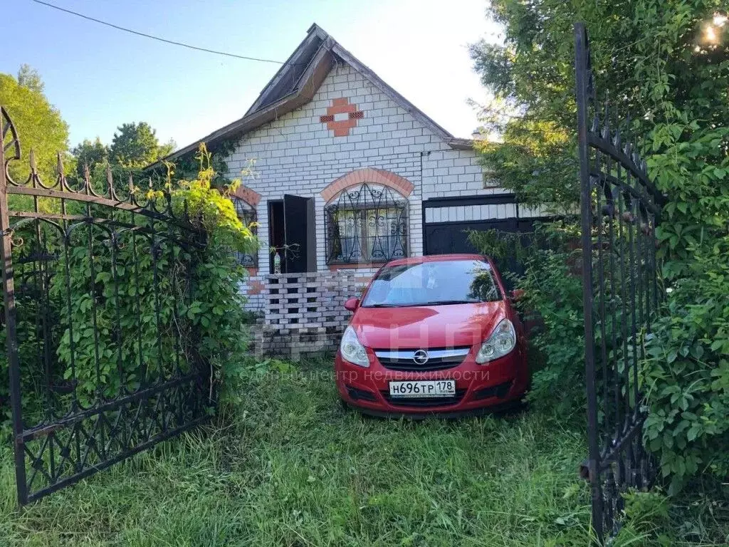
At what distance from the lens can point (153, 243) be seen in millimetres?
3492

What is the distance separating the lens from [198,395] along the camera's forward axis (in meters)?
3.92

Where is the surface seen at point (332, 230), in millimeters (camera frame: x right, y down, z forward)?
(-533, -708, 8164)

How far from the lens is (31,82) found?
76.6ft

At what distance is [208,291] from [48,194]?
1.37 metres

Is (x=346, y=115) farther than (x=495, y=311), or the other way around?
(x=346, y=115)

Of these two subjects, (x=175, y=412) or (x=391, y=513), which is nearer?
(x=391, y=513)

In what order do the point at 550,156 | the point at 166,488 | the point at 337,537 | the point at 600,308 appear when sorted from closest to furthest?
the point at 600,308 < the point at 337,537 < the point at 166,488 < the point at 550,156

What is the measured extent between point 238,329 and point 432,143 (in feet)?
16.0

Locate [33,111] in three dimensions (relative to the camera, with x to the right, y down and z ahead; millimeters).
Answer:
(-13537, -6616, 20281)

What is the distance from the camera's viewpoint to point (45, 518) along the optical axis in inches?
108

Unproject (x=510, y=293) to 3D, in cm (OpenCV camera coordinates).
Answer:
(139, 19, 473)

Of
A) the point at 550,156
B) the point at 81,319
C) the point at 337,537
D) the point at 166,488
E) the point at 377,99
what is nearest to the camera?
the point at 337,537

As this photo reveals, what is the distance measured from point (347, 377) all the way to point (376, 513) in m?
1.43

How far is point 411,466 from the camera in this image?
126 inches

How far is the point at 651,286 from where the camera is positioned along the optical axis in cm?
298

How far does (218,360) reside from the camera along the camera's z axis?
393 centimetres

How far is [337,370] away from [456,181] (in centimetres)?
439

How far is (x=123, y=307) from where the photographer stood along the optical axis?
148 inches

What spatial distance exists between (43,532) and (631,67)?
15.5ft

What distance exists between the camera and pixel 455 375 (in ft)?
12.2

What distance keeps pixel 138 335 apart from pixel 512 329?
2856 millimetres

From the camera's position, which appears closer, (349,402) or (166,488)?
(166,488)
